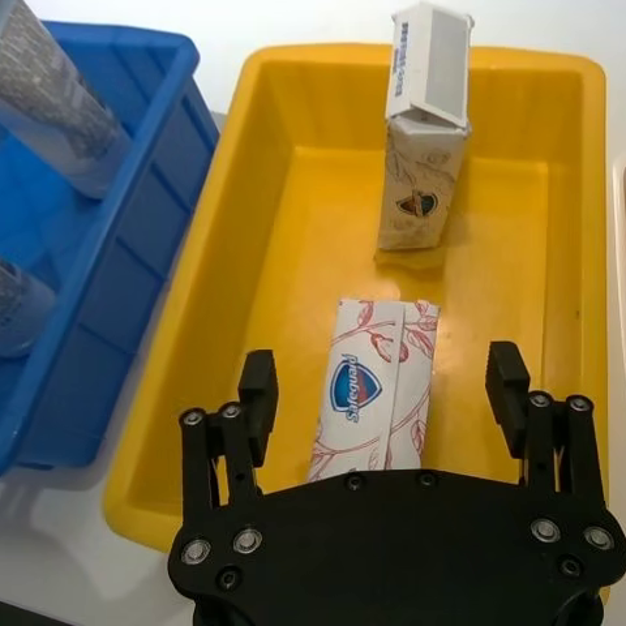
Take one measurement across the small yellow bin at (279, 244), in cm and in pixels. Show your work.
True span ≈ 18.0 cm
Edges: (168, 297), (604, 297)
Span in pixels = 604 - 168 = 436 px
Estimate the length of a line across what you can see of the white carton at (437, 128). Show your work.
True span ≈ 3.2 cm
Edges: (387, 125), (469, 131)
Span in pixels = √((469 - 387)² + (131 - 125)²) = 82 px
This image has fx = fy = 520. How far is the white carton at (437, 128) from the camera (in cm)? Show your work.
Depth = focal length · true span / span in pixels = 520 · 3.2 / 82 = 20.3 cm
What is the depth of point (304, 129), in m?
0.31
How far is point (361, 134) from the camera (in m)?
0.31
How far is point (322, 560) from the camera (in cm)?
10.3
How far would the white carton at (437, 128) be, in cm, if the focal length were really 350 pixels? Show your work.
Depth = focal length · true span / span in pixels = 350 · 3.2 / 82 = 13.7 cm
